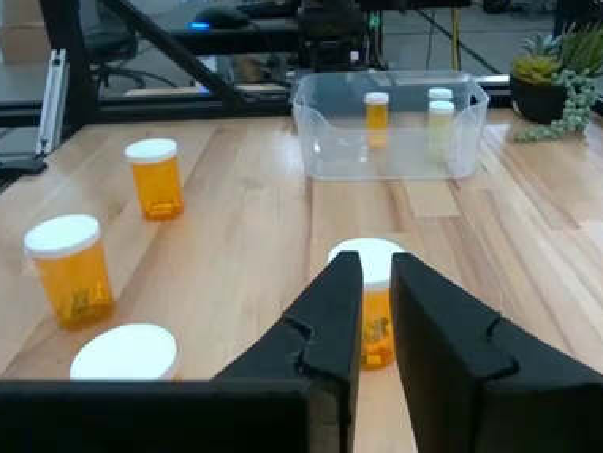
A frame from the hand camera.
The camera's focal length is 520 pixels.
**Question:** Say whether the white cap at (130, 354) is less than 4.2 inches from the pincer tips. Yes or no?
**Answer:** No.

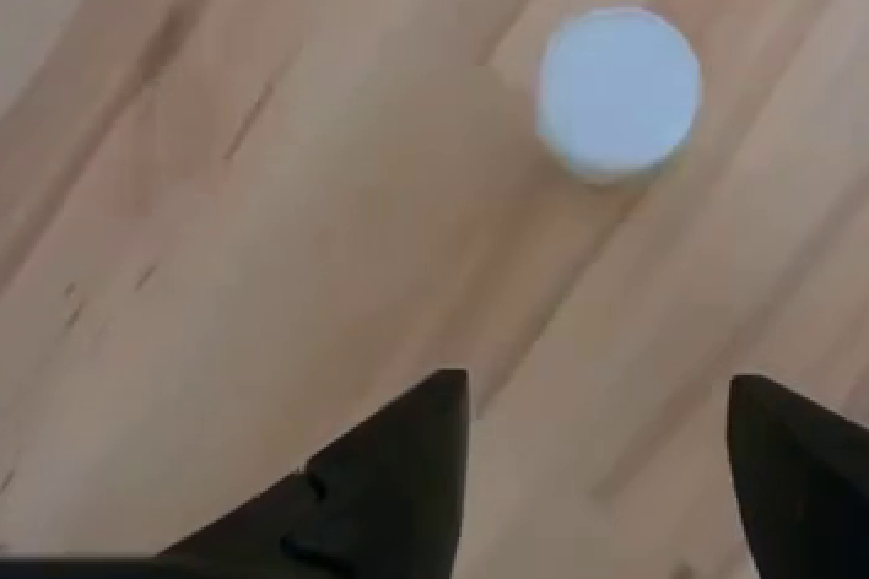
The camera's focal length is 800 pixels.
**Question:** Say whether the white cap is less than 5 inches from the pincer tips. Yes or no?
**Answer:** Yes.

